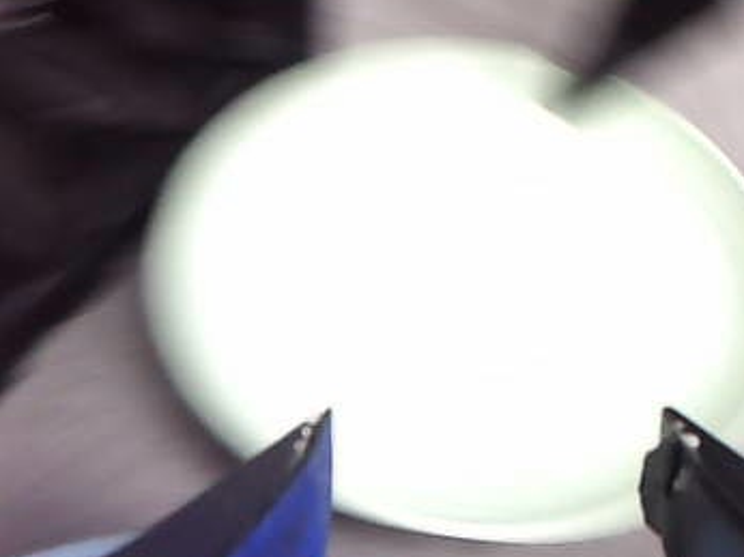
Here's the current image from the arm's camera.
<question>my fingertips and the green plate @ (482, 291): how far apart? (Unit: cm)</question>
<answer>25.1</answer>
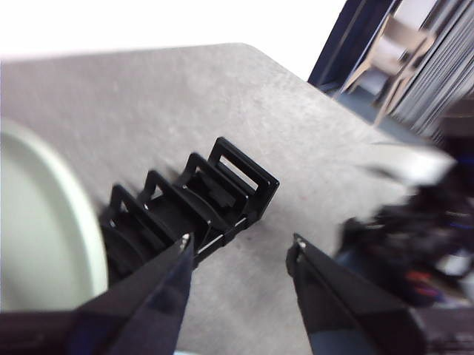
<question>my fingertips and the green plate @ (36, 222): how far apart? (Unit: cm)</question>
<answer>21.1</answer>
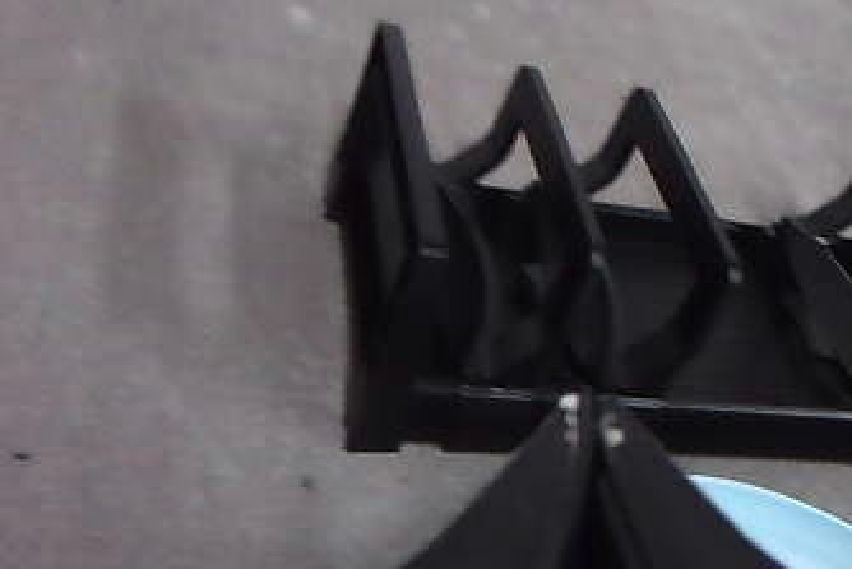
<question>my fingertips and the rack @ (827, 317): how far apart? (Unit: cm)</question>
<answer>33.7</answer>
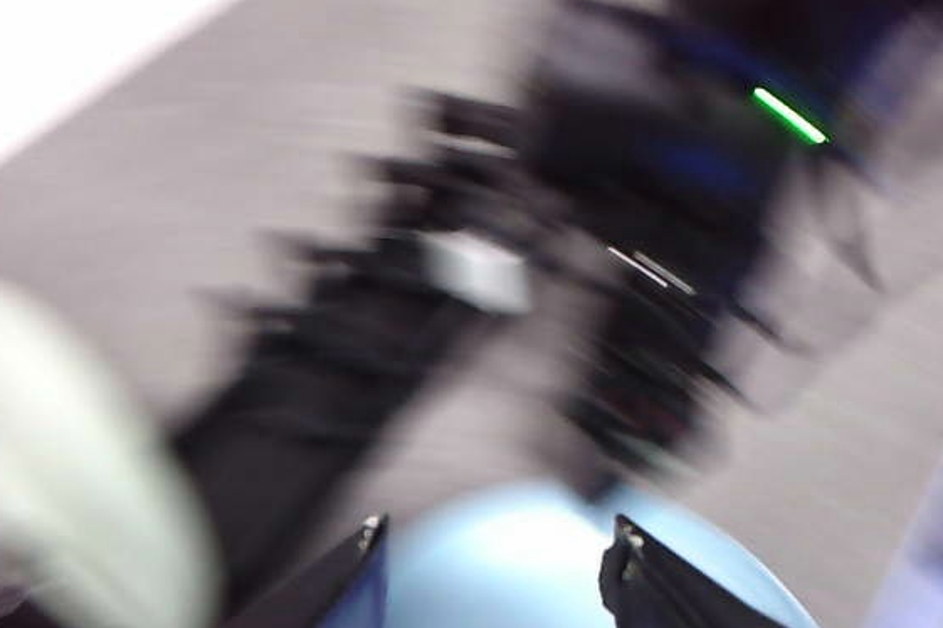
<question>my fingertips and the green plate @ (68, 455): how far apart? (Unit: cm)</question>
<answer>28.1</answer>
